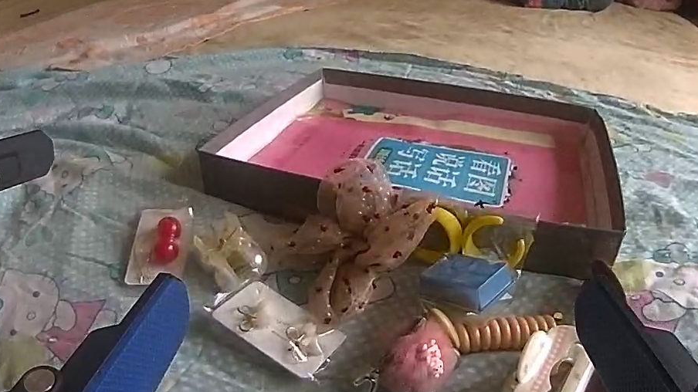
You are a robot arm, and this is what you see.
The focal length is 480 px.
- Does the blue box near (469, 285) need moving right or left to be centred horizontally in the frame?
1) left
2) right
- 1) left
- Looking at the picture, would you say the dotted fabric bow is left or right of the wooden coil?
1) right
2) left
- 2) left
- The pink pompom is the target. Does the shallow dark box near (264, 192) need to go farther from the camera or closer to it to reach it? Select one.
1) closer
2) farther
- 1) closer
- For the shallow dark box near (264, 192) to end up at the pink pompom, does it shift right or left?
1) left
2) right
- 2) right
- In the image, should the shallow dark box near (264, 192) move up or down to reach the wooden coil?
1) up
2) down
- 2) down
